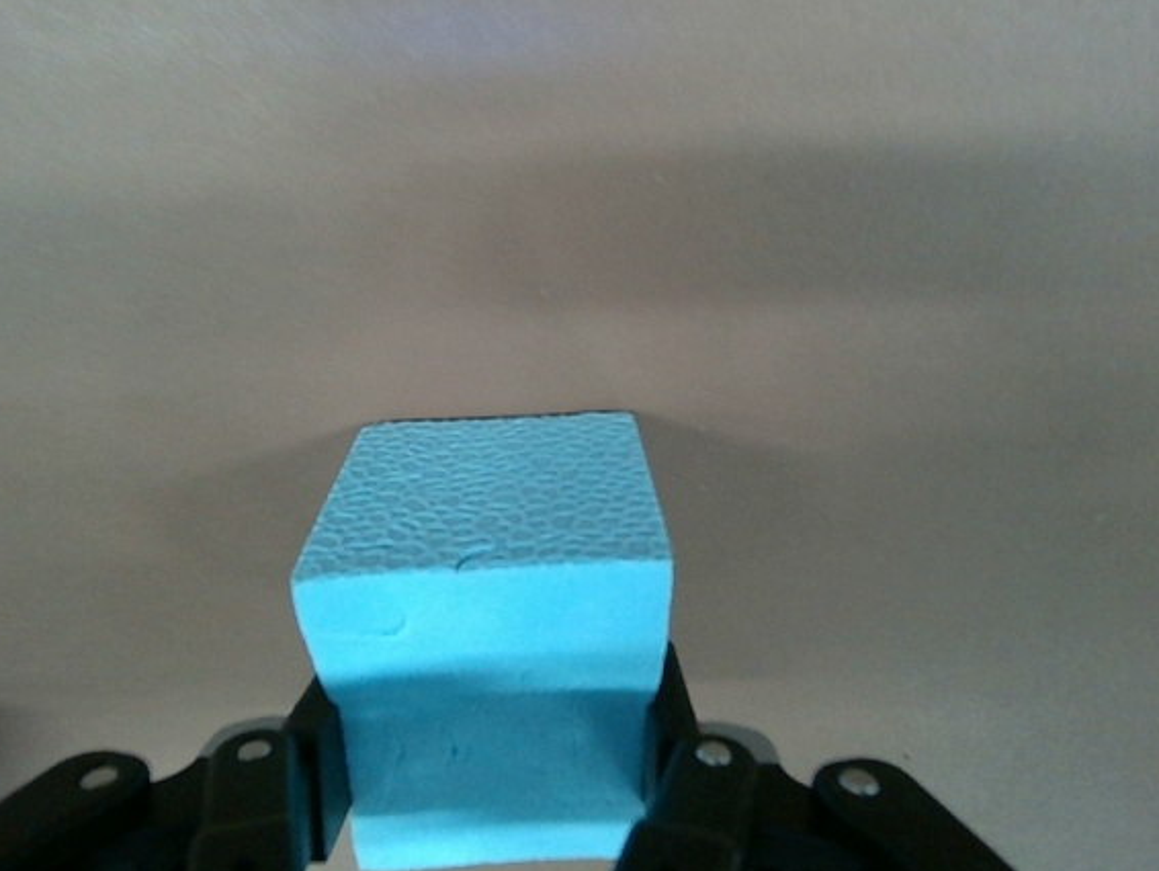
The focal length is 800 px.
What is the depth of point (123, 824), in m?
0.102
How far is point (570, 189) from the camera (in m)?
0.159
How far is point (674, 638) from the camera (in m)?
0.198
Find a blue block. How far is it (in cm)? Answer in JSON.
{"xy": [482, 578], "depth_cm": 11.9}
